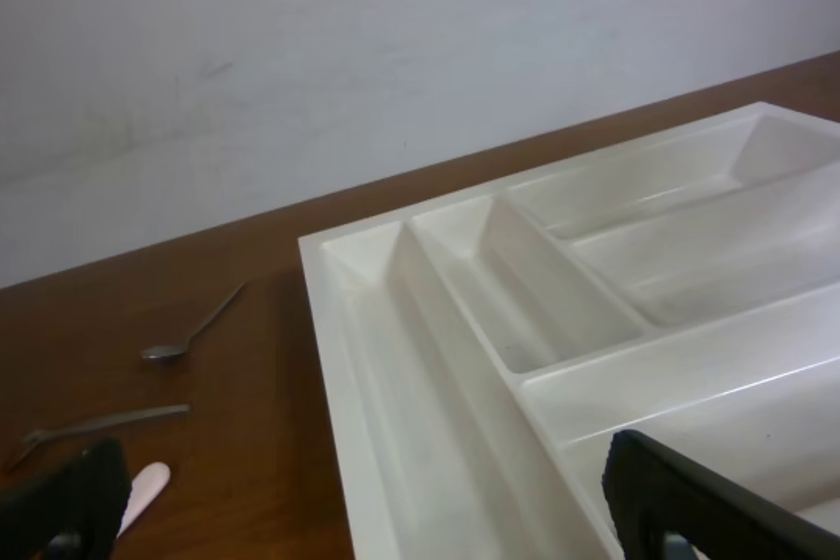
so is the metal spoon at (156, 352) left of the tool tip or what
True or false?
true

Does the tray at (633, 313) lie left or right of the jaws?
right

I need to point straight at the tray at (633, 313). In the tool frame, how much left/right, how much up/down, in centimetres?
right: 14.4, down: 6.5

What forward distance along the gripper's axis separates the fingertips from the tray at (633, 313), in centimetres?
16.9

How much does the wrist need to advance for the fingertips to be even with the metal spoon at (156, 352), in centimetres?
28.2

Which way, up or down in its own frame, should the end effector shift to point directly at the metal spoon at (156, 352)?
down

